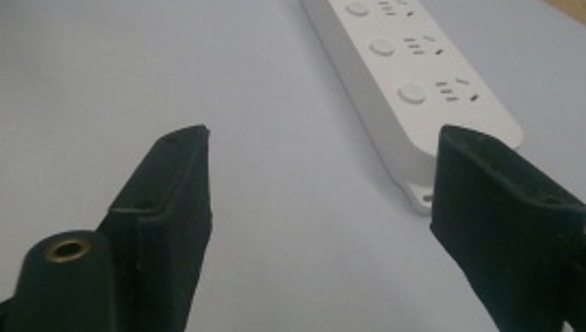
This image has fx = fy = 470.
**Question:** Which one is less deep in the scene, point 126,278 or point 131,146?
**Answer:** point 126,278

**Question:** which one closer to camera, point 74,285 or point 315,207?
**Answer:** point 74,285

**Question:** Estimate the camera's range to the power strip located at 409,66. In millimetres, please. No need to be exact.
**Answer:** 274

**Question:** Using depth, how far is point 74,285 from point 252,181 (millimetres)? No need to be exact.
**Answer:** 184

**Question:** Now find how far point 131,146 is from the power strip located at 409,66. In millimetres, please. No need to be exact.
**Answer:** 162

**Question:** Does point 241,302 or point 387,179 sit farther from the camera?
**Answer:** point 387,179

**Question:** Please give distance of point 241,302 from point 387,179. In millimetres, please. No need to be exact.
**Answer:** 105

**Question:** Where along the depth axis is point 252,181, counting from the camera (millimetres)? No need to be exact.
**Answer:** 242

